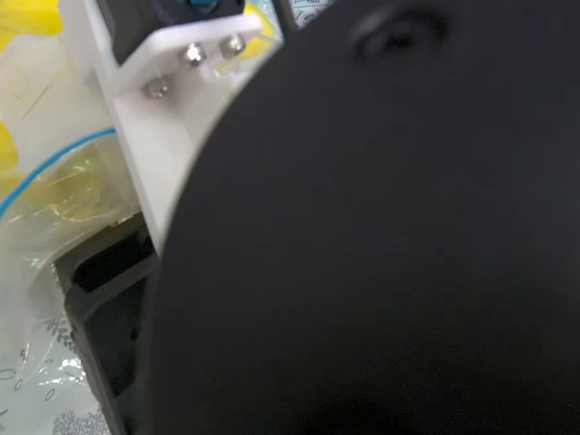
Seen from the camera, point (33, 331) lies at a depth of 16 cm.
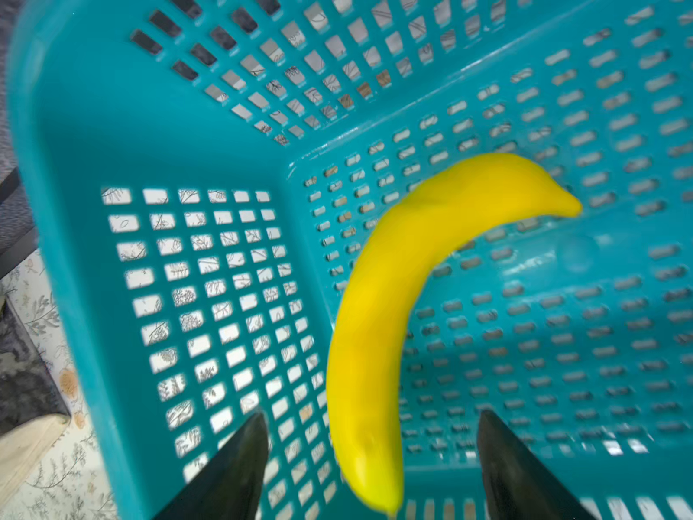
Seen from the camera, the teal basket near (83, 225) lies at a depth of 11 cm.
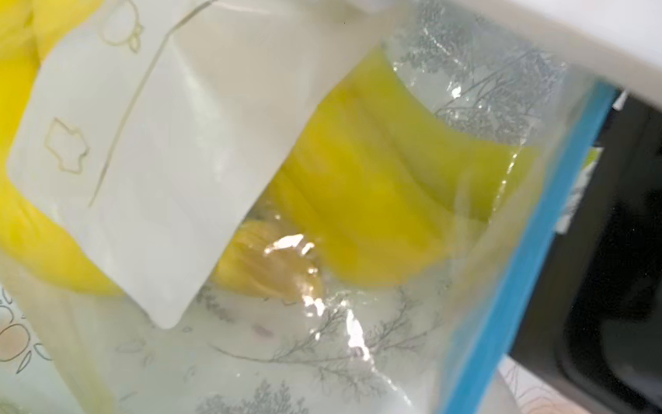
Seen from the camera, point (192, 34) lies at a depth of 13 cm.
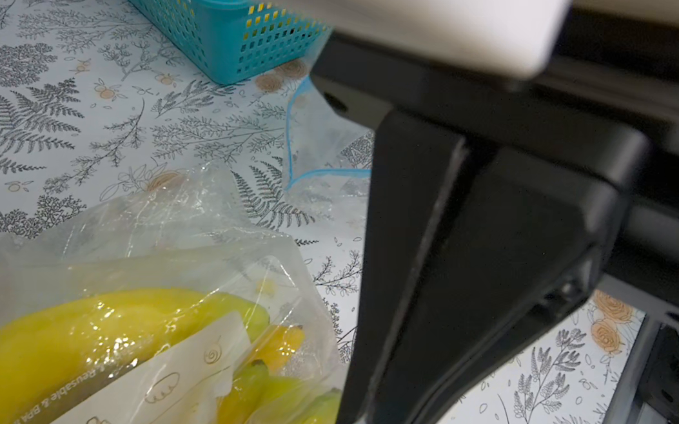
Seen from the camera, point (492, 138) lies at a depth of 9 cm.
